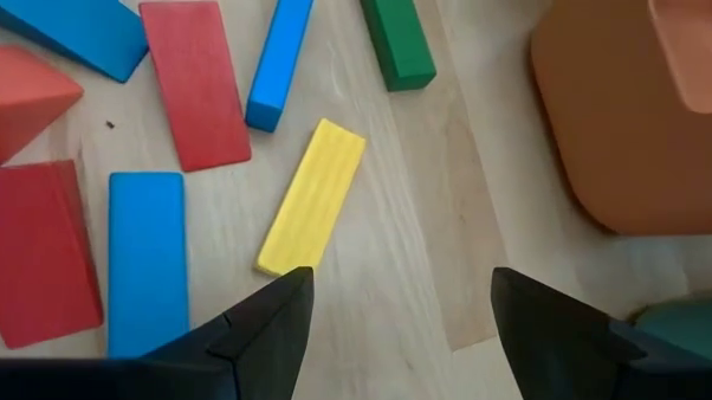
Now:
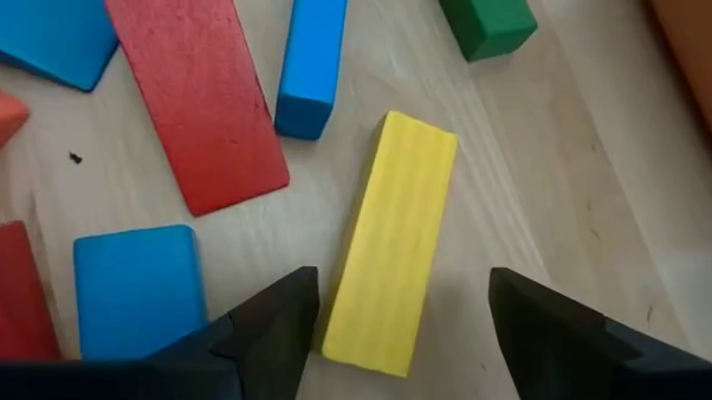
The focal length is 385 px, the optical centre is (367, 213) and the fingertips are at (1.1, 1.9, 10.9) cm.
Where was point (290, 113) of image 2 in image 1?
[255, 112]
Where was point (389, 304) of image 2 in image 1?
[302, 243]
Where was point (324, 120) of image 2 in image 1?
[277, 119]
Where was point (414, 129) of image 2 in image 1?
[337, 132]
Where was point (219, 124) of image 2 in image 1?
[207, 113]
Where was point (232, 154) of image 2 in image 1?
[214, 133]
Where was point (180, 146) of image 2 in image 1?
[180, 123]
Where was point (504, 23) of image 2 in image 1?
[412, 69]
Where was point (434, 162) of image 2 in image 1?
[348, 156]
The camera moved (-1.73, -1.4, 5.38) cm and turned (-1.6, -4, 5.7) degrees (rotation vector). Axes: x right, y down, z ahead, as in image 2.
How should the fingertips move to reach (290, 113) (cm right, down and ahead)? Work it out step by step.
Match in image 1: (255, 112)
Lens distortion: small
With the camera's turn undone = (255, 112) rotated by (1.6, 4, -5.7) degrees = (273, 113)
Disparity in x = 273 - 290 = -17 px
Pixels from centre = 273 - 367 = -94 px
Depth = (focal length * move right - pixels from centre * move ahead) / disparity = (385 * (-1.73) - (-94) * 5.38) / (-17) = (-666.05 - (-505.72)) / (-17) = -160.33 / (-17) = 9.4 cm
Right of the camera = (x - centre x) * depth / focal length = (290 - 367) * 9.4 / 385 = -1.9 cm
Down from the camera = (y - centre y) * depth / focal length = (113 - 213) * 9.4 / 385 = -2.4 cm
From the fingertips = (right, down, depth) - fingertips = (-1.9, -2.4, 9.4) - (1.1, 1.9, 10.9) = (-3.0, -4.3, -1.5) cm
Between the fingers? no
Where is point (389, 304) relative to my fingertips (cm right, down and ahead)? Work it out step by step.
Match in image 1: (302, 243)
Lens distortion: small
With the camera's turn undone = (302, 243) rotated by (1.6, 4, -5.7) degrees = (332, 237)
Disparity in y = 237 - 304 = -67 px
Pixels from centre = 237 - 213 = 24 px
Depth = (focal length * move down - pixels from centre * move ahead) / disparity = (385 * (-1.4) - 24 * 5.38) / (-67) = (-539 - 129.12) / (-67) = -668.12 / (-67) = 10.0 cm
Right of the camera = (x - centre x) * depth / focal length = (389 - 367) * 10.0 / 385 = 0.6 cm
Down from the camera = (y - centre y) * depth / focal length = (304 - 213) * 10.0 / 385 = 2.4 cm
From the fingertips = (right, down, depth) - fingertips = (0.6, 2.4, 10.0) - (1.1, 1.9, 10.9) = (-0.5, 0.5, -0.9) cm
Between the fingers? yes
